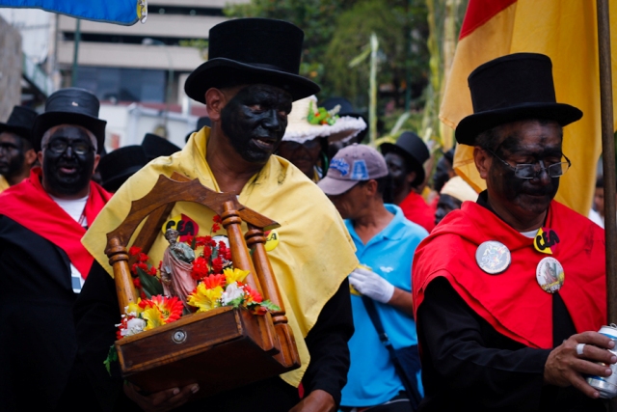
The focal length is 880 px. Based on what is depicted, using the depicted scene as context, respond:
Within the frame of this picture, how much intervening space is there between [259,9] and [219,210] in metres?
29.2

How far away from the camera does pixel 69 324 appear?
18.4 ft

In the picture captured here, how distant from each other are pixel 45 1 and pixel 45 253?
185 cm

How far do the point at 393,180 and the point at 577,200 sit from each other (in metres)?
3.71

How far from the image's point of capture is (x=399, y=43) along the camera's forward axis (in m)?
30.3

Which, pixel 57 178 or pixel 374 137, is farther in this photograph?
pixel 374 137

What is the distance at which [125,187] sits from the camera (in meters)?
4.21

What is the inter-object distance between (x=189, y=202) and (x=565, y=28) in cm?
227

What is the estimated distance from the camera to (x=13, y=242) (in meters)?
5.58

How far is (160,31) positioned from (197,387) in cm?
7525

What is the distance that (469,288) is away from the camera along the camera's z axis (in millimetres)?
3723

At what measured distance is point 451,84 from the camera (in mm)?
5027

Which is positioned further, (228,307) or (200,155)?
(200,155)

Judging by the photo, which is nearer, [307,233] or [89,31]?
[307,233]

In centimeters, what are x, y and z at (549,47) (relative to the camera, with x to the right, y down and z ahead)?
(131, -86, 479)

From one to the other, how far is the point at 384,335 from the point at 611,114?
230 cm

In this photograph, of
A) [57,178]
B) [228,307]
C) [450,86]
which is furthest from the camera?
[57,178]

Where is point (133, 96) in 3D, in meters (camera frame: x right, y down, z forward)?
(-15.10, -9.49, 75.81)

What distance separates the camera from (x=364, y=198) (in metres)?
6.05

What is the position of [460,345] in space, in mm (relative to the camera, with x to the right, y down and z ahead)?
(622, 573, 3600)

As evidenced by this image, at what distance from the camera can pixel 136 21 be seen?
172 inches

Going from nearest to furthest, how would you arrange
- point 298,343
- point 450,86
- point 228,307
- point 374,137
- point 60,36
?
point 228,307 → point 298,343 → point 450,86 → point 374,137 → point 60,36

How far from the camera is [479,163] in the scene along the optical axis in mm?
4125
